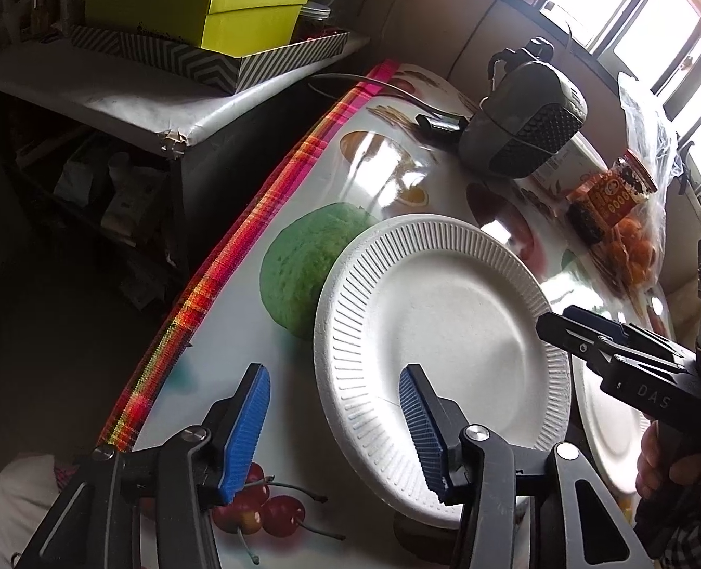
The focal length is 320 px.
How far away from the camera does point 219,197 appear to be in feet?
1.117

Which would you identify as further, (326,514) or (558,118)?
(558,118)

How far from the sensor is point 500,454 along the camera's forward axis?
0.065 meters

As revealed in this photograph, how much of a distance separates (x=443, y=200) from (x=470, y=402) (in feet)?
0.491

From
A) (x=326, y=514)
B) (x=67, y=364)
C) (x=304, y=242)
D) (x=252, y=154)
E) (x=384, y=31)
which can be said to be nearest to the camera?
(x=326, y=514)

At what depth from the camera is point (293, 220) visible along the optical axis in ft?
0.559

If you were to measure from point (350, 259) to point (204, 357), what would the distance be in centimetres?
7.9

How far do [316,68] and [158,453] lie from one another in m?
0.409

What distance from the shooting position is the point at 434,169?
25.2 centimetres

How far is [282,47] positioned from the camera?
227 millimetres

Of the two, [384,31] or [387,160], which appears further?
[384,31]

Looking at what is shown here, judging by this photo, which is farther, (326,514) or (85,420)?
(85,420)

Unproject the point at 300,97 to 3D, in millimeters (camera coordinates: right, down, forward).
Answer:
(-62, -248, 369)

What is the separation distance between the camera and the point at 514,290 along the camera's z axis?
0.195 metres

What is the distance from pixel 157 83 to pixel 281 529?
33.0 cm

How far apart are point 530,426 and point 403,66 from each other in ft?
1.583

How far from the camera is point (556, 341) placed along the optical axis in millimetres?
167

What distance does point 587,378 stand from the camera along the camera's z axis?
0.667 ft

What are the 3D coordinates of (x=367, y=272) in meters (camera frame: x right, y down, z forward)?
(0.008, -0.006, 0.155)

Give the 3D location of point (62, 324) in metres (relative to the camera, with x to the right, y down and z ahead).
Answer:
(-0.695, 0.094, 0.536)

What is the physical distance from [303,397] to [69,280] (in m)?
0.836

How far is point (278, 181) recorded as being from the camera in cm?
18.5

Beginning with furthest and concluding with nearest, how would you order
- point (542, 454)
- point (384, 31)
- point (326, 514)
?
point (384, 31)
point (326, 514)
point (542, 454)
